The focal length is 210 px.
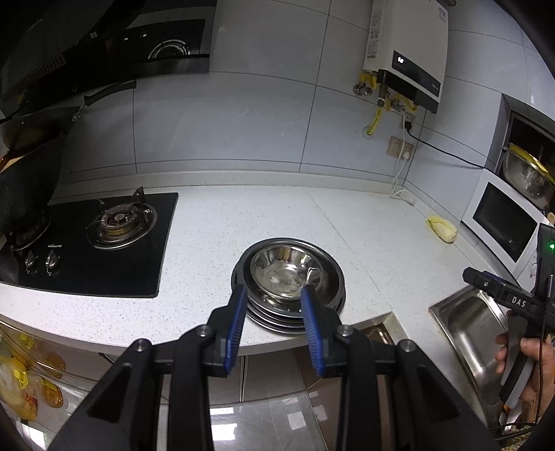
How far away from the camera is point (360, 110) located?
633 millimetres

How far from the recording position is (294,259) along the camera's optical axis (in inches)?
15.23

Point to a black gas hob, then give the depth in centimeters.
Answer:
(103, 243), 34.5 centimeters

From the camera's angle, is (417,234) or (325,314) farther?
(417,234)

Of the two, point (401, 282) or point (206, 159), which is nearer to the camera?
point (401, 282)

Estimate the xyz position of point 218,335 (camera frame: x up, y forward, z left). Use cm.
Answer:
(-4.2, 7.2, 2.2)

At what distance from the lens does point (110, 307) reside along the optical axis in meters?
0.247

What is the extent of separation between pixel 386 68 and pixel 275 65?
1.048 ft

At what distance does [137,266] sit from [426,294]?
59.8 centimetres

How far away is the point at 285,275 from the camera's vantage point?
0.367 m

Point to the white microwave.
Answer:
(507, 219)

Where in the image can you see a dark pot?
(23,187)

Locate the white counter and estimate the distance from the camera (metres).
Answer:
[243,222], 0.510 metres

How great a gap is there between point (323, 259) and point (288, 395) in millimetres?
783

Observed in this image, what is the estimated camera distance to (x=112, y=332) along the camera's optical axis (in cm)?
21.5

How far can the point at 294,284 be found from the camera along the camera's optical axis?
0.353 m

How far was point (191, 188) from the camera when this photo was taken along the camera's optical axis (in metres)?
0.614

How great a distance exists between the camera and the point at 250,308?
0.286 m

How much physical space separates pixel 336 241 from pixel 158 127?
1.901 feet

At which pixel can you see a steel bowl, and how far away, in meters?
(283, 274), 0.366 meters

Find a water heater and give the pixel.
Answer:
(406,52)

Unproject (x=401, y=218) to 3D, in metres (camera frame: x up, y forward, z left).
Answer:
(0.030, 0.691, -0.450)

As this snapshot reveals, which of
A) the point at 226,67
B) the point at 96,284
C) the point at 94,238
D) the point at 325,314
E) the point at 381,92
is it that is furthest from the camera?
the point at 381,92
